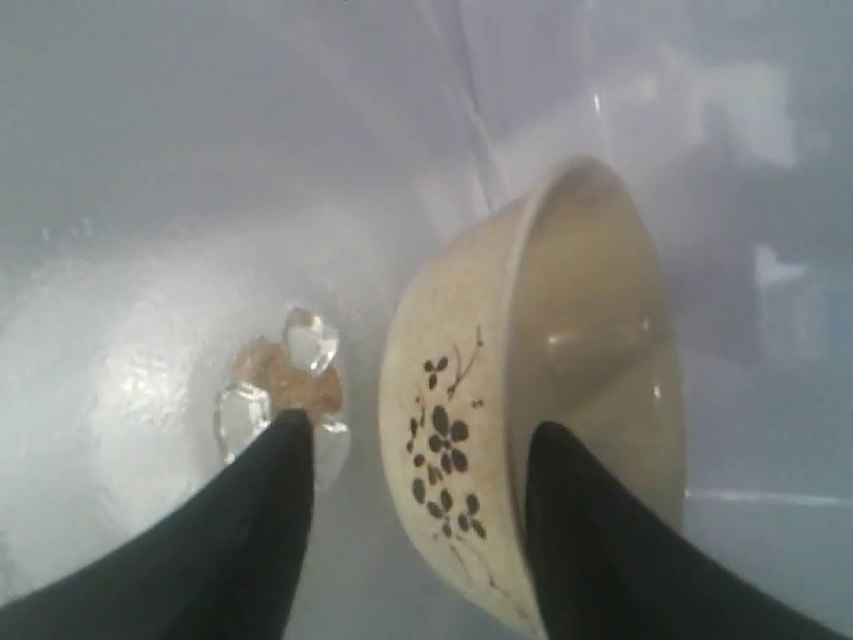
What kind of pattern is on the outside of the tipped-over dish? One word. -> Floral
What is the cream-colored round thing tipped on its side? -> a bowl
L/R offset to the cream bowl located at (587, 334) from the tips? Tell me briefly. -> About 5cm right, I think.
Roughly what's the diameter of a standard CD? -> about 12 cm
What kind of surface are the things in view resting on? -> They're on a smooth, shiny, pale grey surface that looks like the inside of a plastic bin.
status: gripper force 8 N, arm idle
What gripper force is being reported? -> 8 N
